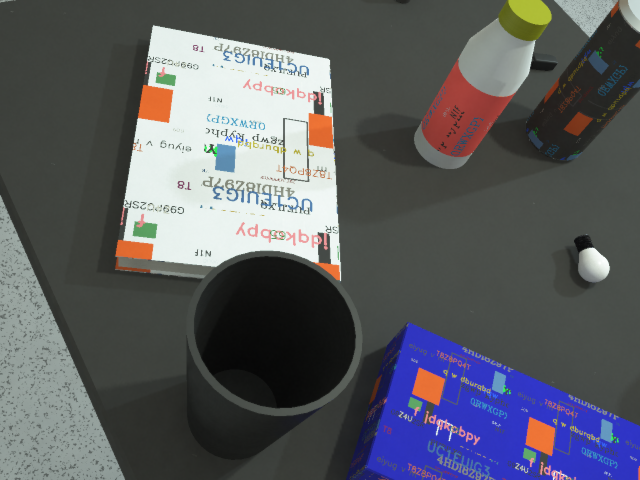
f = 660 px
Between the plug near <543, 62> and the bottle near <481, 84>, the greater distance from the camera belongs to the plug.
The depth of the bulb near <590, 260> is 47 cm.
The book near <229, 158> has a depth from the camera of 44 cm.
